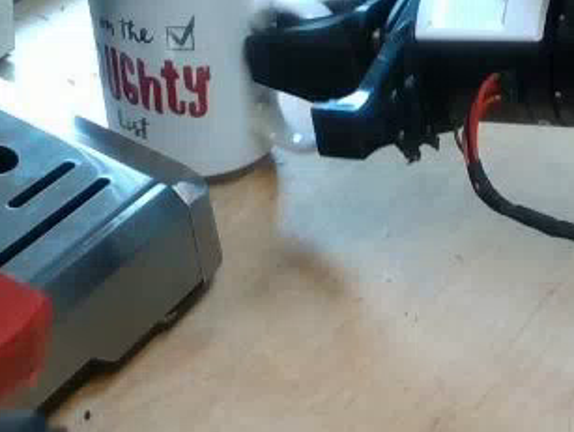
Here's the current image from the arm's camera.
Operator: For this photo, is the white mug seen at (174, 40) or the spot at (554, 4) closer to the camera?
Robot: The spot at (554, 4) is nearer.
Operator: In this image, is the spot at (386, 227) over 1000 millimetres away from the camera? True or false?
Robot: False.
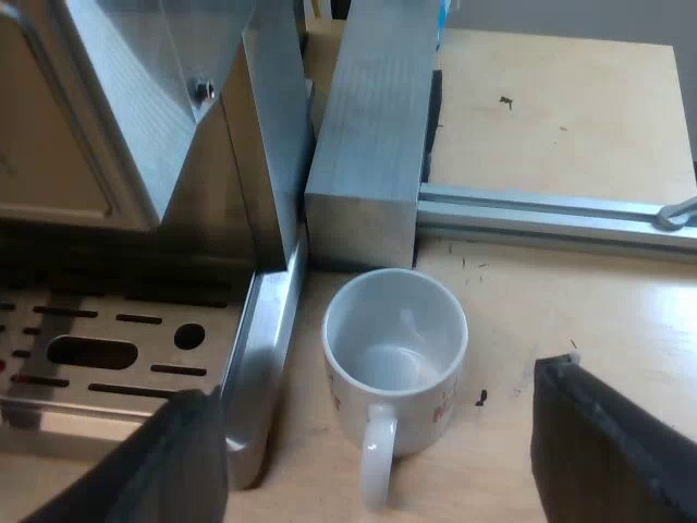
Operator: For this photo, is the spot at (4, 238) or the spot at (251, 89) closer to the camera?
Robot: The spot at (251, 89) is nearer.
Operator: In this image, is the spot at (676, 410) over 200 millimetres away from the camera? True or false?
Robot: True.
